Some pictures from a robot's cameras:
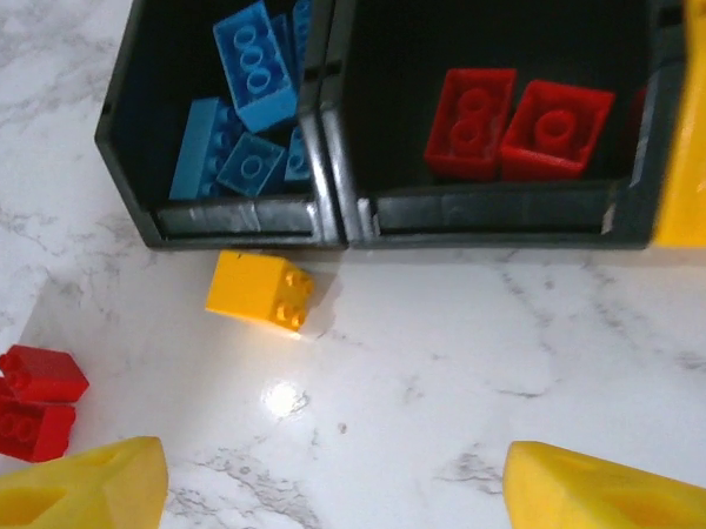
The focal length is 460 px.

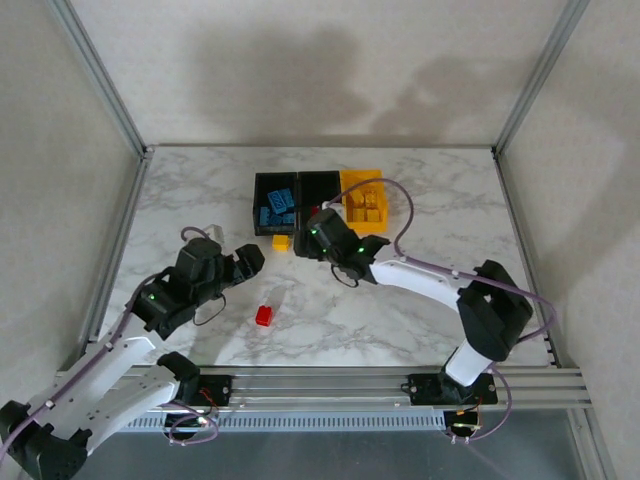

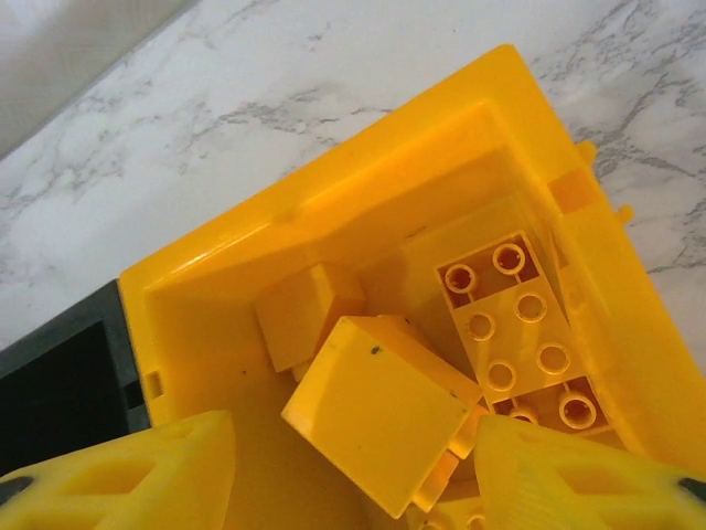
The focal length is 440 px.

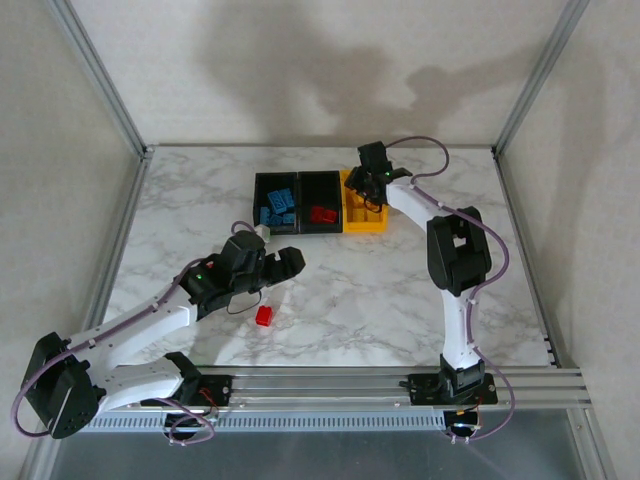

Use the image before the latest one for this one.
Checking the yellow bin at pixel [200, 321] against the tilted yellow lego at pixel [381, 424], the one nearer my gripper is the tilted yellow lego.
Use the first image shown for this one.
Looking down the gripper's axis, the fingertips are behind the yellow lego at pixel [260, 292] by 0.131 meters.
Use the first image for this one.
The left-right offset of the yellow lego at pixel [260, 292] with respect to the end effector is 0.037 meters to the left.
